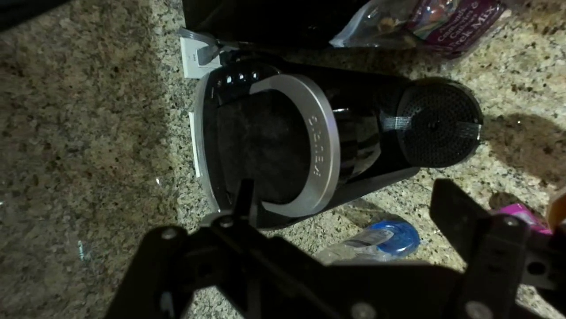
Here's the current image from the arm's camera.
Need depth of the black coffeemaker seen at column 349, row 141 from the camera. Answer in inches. 12 in.
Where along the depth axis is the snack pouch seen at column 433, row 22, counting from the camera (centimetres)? 38 cm.
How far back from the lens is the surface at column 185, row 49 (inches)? 22 in.
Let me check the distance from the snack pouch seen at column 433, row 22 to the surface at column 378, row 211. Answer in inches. 13 in.
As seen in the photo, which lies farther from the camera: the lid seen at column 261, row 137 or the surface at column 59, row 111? The surface at column 59, row 111.
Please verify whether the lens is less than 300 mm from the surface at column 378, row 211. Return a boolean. False
